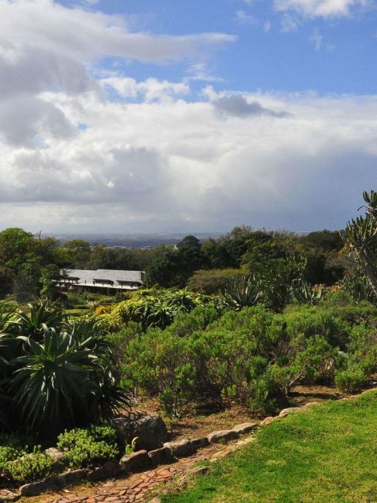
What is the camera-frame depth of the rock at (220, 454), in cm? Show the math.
Opposite edges: (209, 460), (231, 450)
True size parallel to the image plane ≈ 27.8 cm
Size in the image = √((231 - 209)² + (460 - 450)²) = 24 px
Focal length ≈ 550 px
Depth = focal length × true size / size in the image = 550 × 27.8 / 24 = 637.1 cm
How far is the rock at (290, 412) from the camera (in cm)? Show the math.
Opposite edges: (277, 416), (300, 407)
True size parallel to the image plane ≈ 36.1 cm
Size in the image = √((300 - 277)² + (416 - 407)²) = 25 px
Depth = focal length × true size / size in the image = 550 × 36.1 / 25 = 794.2 cm
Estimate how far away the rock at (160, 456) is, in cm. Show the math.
Opposite edges: (150, 459), (171, 452)
True size parallel to the image plane ≈ 26.4 cm
Size in the image = √((171 - 150)² + (459 - 452)²) = 22 px
Depth = focal length × true size / size in the image = 550 × 26.4 / 22 = 660.0 cm
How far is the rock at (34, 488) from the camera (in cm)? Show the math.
Opposite edges: (20, 493), (54, 483)
True size parallel to the image plane ≈ 36.8 cm
Size in the image = √((54 - 20)² + (493 - 483)²) = 35 px
Depth = focal length × true size / size in the image = 550 × 36.8 / 35 = 578.3 cm
